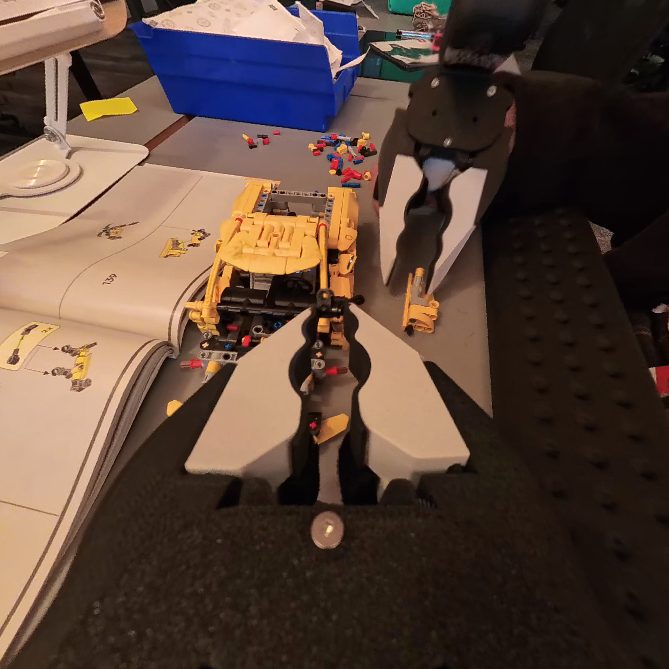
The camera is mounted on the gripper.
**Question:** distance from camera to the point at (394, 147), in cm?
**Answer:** approx. 22.2 cm

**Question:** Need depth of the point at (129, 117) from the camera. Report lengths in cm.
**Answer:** approx. 45.9 cm

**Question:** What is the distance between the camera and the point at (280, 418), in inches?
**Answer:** approx. 3.0 in

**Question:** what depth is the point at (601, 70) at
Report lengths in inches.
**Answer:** approx. 31.6 in

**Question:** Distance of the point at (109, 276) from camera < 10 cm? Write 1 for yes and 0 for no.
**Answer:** 0

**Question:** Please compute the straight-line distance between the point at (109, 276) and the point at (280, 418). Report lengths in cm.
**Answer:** approx. 24.1 cm

